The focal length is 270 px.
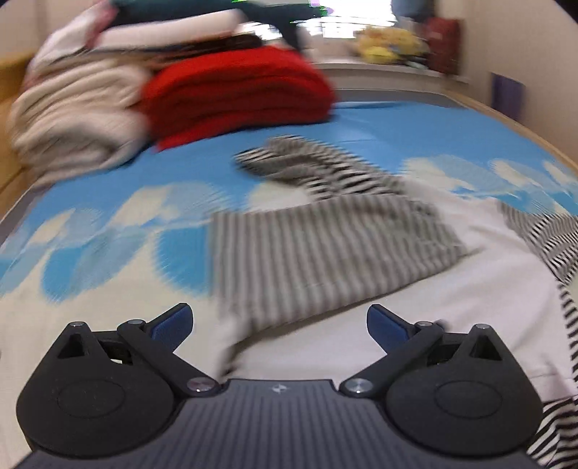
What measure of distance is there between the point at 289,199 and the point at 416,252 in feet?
0.74

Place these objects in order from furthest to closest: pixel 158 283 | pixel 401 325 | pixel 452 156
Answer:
pixel 452 156 → pixel 158 283 → pixel 401 325

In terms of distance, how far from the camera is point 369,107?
88.2 centimetres

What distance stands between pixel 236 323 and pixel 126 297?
176 mm

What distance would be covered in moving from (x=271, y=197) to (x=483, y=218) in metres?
0.37

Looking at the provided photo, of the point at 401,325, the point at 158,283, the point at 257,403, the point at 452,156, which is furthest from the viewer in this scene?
the point at 452,156

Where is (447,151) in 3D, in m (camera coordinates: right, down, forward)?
(0.431, -0.235, 0.575)

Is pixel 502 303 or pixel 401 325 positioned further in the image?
pixel 502 303

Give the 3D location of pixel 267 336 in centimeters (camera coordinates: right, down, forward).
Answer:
(-1.4, 9.4, 25.8)

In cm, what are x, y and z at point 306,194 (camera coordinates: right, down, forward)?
(3.9, -7.5, 41.8)

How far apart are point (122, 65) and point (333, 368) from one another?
95.0cm

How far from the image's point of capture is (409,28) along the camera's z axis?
3.981 feet

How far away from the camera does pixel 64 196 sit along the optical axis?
0.61 meters

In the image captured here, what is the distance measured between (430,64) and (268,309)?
1.62 m

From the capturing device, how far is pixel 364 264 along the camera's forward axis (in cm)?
29.0

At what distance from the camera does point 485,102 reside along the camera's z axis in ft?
3.30

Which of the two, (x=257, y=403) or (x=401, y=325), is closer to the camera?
(x=257, y=403)

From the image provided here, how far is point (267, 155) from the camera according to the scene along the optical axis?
52.4cm

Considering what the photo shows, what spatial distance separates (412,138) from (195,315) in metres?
0.69

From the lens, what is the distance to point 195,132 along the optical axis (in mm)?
724

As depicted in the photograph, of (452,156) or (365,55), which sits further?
(365,55)

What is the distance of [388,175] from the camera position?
43.2 centimetres

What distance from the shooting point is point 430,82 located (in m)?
1.11
